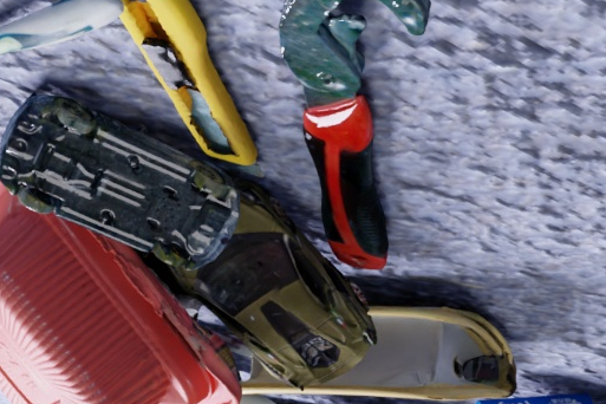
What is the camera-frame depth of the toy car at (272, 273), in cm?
59.6
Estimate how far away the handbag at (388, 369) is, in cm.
73.2
